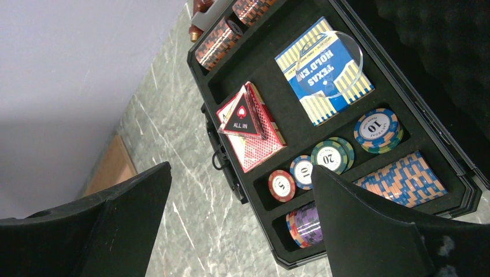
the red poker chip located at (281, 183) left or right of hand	right
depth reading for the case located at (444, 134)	7.6 inches
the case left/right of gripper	right
